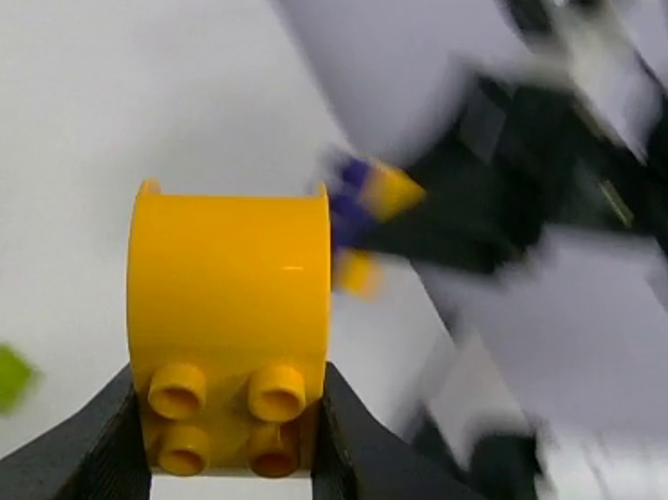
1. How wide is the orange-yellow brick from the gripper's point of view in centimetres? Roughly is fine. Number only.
3
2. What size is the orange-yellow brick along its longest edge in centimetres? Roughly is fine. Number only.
5
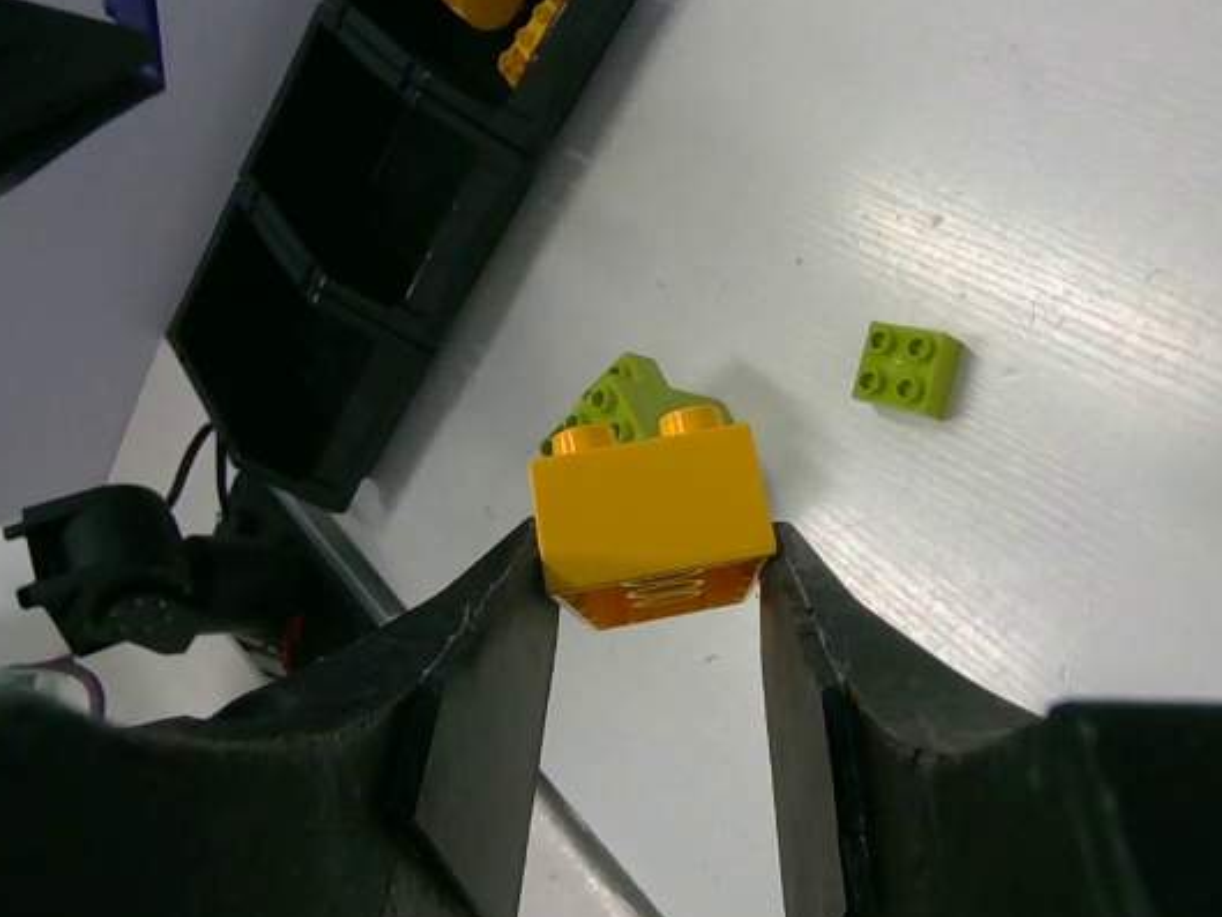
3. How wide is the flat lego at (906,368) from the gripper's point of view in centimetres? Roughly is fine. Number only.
4
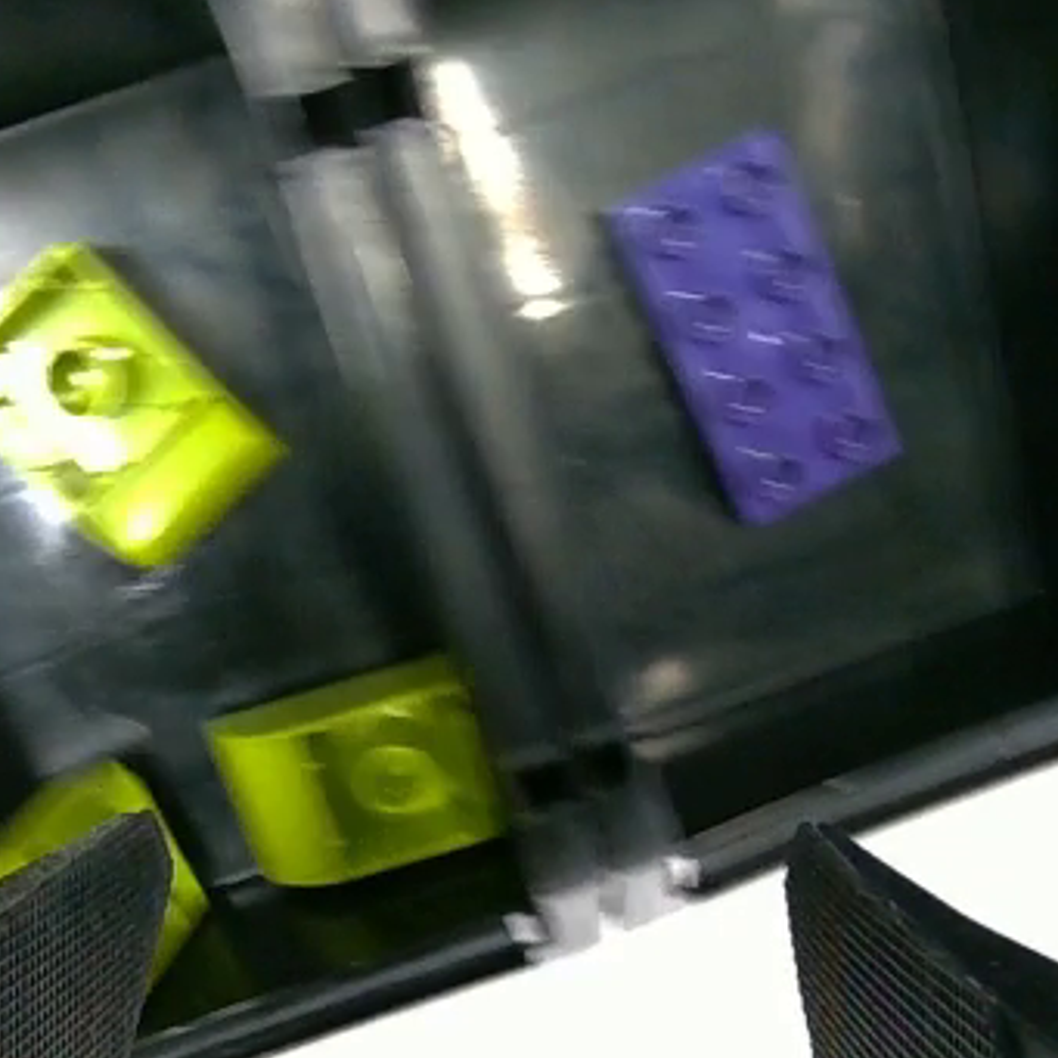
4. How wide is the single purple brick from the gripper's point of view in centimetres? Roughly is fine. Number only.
3
